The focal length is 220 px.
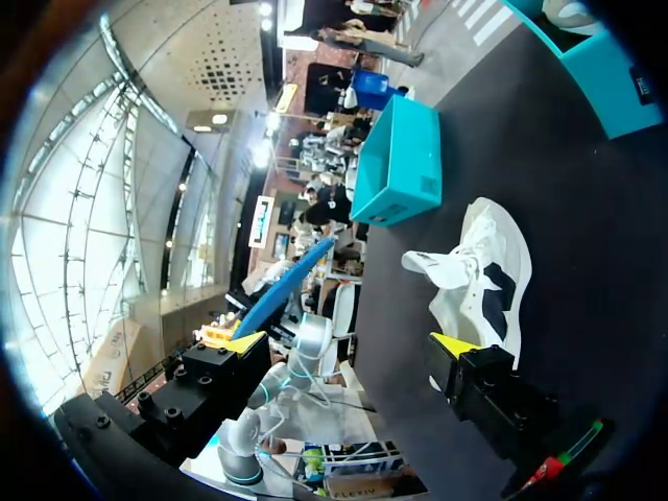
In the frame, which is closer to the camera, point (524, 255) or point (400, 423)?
point (524, 255)

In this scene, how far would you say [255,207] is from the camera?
19.717ft

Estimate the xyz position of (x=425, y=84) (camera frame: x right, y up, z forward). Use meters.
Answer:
(0.948, 2.143, 1.980)

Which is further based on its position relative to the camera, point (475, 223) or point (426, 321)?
point (426, 321)

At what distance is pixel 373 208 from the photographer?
1.980 feet

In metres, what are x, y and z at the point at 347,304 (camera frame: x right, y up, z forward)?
(-0.013, -0.347, 1.586)

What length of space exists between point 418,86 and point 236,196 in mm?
5614

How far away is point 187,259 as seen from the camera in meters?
4.990

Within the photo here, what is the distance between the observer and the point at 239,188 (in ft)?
18.904

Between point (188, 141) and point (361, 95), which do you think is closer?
point (361, 95)

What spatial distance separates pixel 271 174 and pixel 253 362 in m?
6.588

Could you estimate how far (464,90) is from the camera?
0.365 metres

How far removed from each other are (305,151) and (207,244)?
3.893 m

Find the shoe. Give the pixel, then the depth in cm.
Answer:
[475, 276], 23.6 cm

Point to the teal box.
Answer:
[397,161]

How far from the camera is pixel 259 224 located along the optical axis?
589.8cm

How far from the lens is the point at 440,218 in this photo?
18.68 inches

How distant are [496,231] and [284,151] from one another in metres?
6.403

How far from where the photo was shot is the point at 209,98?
4006 millimetres
